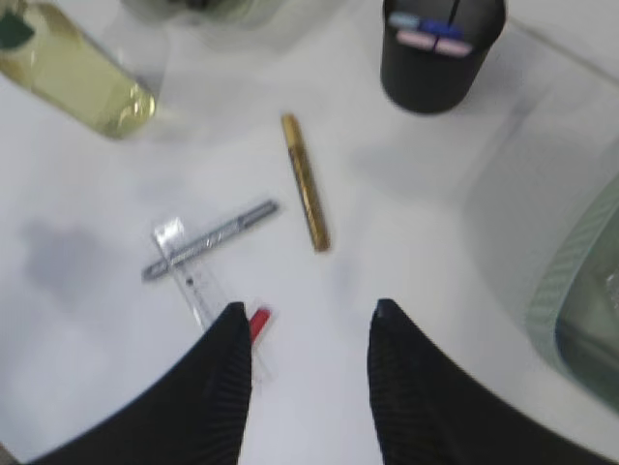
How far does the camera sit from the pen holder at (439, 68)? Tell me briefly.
Depth: 326 millimeters.
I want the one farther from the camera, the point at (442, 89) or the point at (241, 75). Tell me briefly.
My answer is the point at (241, 75).
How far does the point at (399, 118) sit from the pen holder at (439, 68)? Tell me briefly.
Estimated: 92 millimeters.
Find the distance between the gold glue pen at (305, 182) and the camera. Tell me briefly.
That's 402 millimeters.
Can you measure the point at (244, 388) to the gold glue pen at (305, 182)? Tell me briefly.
Approximately 302 millimeters.
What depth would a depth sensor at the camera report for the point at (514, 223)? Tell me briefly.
Around 386 millimeters.
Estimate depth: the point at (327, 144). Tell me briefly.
Roughly 418 millimeters.
